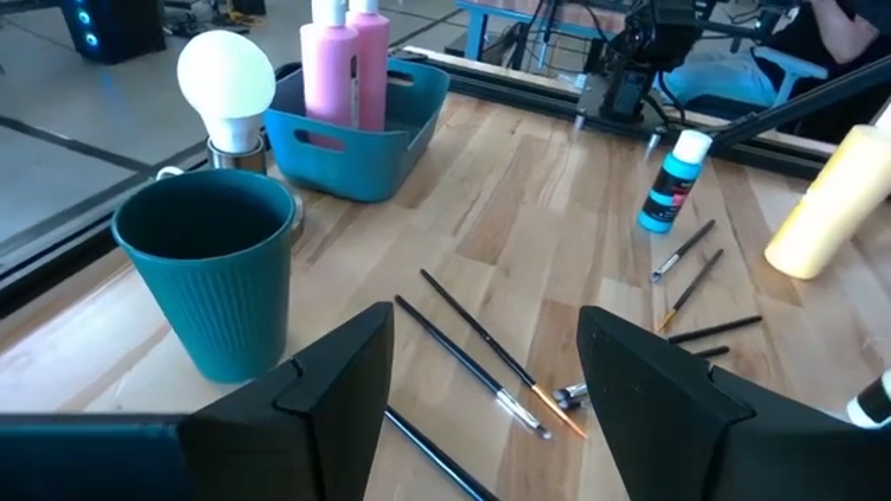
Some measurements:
If the dark teal cup were picked up and set down at the blue paint bottle, it would have traveled across the image to the right.
The correct sideways move for the gripper to avoid the light bulb is to the right.
The vertical direction in the picture that takes the dark teal cup to the light bulb is up.
Relative to the light bulb, the blue paint bottle in camera depth is farther.
